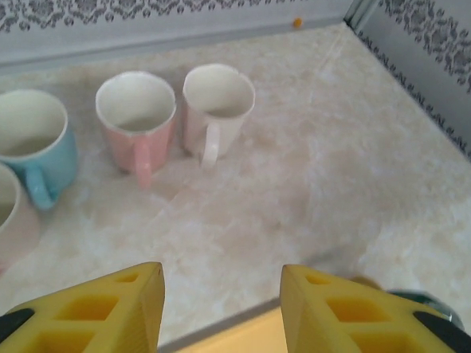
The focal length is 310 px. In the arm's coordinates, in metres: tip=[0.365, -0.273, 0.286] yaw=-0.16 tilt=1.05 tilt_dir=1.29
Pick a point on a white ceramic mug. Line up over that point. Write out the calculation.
White ceramic mug: pixel (219, 94)
Going straight down, the gripper lands at: (164, 341)
Offset right in the image ≈ 0.033 m
Offset up in the image ≈ 0.263 m
Image right, in the arm's axes = (cos(yaw), sin(yaw)) = (cos(-0.16), sin(-0.16)) = (0.987, -0.159)
Image up, in the arm's axes = (-sin(yaw), cos(yaw)) = (0.159, 0.987)
Move = offset right × image right + offset up × image up = 0.033 × (0.987, -0.159) + 0.263 × (0.159, 0.987) = (0.074, 0.254) m
Goal = tip + move = (0.365, -0.273) + (0.074, 0.254) = (0.439, -0.019) m
Length of the move = √(0.074² + 0.254²) = 0.265 m
Lined up before moving (within 0.02 m)? 0.265 ≥ 0.02, so no
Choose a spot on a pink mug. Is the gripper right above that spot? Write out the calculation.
Pink mug: pixel (135, 102)
Going straight down, the gripper lands at: (164, 341)
Offset right in the image ≈ -0.064 m
Offset up in the image ≈ 0.232 m
Image right, in the arm's axes = (cos(yaw), sin(yaw)) = (cos(-0.16), sin(-0.16)) = (0.987, -0.159)
Image up, in the arm's axes = (-sin(yaw), cos(yaw)) = (0.159, 0.987)
Move = offset right × image right + offset up × image up = -0.064 × (0.987, -0.159) + 0.232 × (0.159, 0.987) = (-0.026, 0.239) m
Goal = tip + move = (0.365, -0.273) + (-0.026, 0.239) = (0.339, -0.034) m
Length of the move = √((-0.026)² + 0.239²) = 0.240 m
Lined up (within 0.02 m)? 0.240 ≥ 0.02, so no
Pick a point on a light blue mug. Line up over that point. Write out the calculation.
Light blue mug: pixel (21, 129)
Going straight down, the gripper lands at: (164, 341)
Offset right in the image ≈ -0.176 m
Offset up in the image ≈ 0.186 m
Image right, in the arm's axes = (cos(yaw), sin(yaw)) = (cos(-0.16), sin(-0.16)) = (0.987, -0.159)
Image up, in the arm's axes = (-sin(yaw), cos(yaw)) = (0.159, 0.987)
Move = offset right × image right + offset up × image up = -0.176 × (0.987, -0.159) + 0.186 × (0.159, 0.987) = (-0.144, 0.212) m
Goal = tip + move = (0.365, -0.273) + (-0.144, 0.212) = (0.221, -0.061) m
Length of the move = √((-0.144)² + 0.212²) = 0.256 m
Lined up before moving (within 0.02 m)? 0.256 ≥ 0.02, so no
